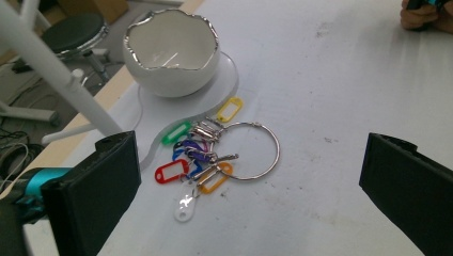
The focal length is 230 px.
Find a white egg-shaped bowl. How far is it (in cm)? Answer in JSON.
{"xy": [170, 42], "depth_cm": 36.3}
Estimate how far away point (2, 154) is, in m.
1.304
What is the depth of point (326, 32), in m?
0.414
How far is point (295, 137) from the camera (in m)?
0.299
